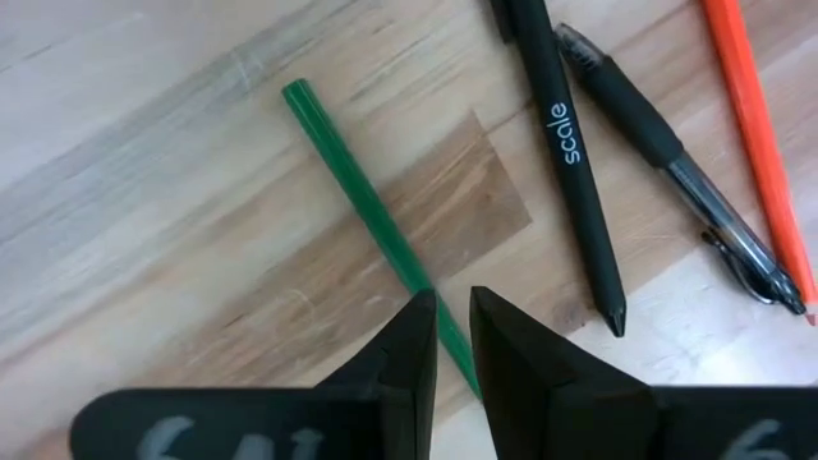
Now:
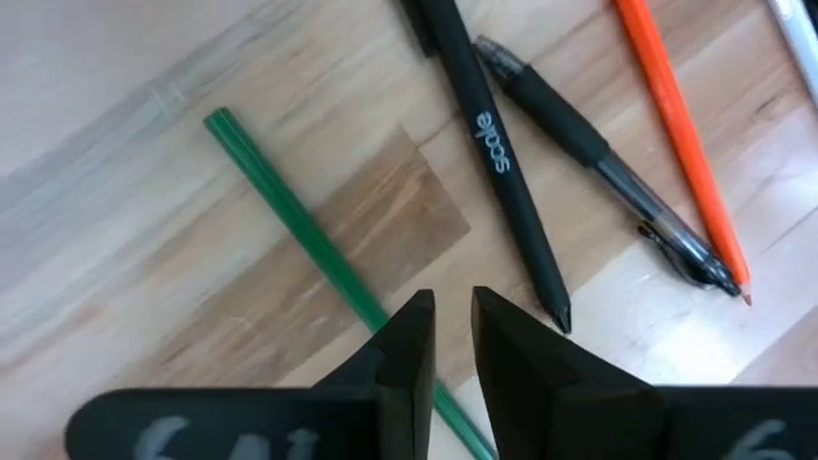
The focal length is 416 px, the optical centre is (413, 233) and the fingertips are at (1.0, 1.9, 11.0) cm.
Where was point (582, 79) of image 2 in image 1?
[660, 75]
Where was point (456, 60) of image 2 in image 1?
[533, 47]
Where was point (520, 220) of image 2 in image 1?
[584, 216]
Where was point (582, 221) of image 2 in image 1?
[645, 223]
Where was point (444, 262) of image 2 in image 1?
[502, 252]
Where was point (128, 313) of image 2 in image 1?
[196, 275]
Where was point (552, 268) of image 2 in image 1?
[612, 268]
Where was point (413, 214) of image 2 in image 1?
[476, 200]
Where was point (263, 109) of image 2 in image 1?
[340, 83]
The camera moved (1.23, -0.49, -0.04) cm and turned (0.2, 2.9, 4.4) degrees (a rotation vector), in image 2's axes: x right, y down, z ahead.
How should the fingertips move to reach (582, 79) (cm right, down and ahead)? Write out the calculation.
In image 1: (660, 75)
Lens distortion: small
Corrected for the turn = (660, 75) rotated by (-0.2, -2.9, -4.4) degrees = (620, 64)
Parallax in x = 620 − 582 = 38 px
Pixels from centre = 620 − 413 = 207 px
Depth = (focal length × move right − pixels from centre × move ahead) / parallax = (416 × 1.23 − 207 × (-0.04)) / 38 = (511.68 − (-8.28)) / 38 = 519.96 / 38 = 13.7 cm
Right of the camera = (x − centre x) × depth / focal length = (582 − 413) × 13.7 / 416 = 5.6 cm
Down from the camera = (y − centre y) × depth / focal length = (79 − 233) × 13.7 / 416 = -5.1 cm
Offset = (right, down, depth) − fingertips = (5.6, -5.1, 13.7) − (1.0, 1.9, 11.0) = (4.6, -7.0, 2.7) cm
Would closing now pinch that exact spot? no
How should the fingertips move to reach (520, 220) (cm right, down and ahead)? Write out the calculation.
In image 1: (584, 216)
Lens distortion: small
Corrected for the turn = (584, 216) rotated by (-0.2, -2.9, -4.4) degrees = (558, 206)
Parallax in x = 558 − 520 = 38 px
Pixels from centre = 558 − 413 = 145 px
Depth = (focal length × move right − pixels from centre × move ahead) / parallax = (416 × 1.23 − 145 × (-0.04)) / 38 = (511.68 − (-5.8)) / 38 = 517.48 / 38 = 13.6 cm
Right of the camera = (x − centre x) × depth / focal length = (520 − 413) × 13.6 / 416 = 3.5 cm
Down from the camera = (y − centre y) × depth / focal length = (220 − 233) × 13.6 / 416 = -0.4 cm
Offset = (right, down, depth) − fingertips = (3.5, -0.4, 13.6) − (1.0, 1.9, 11.0) = (2.5, -2.3, 2.6) cm
Would closing now pinch that exact spot? no
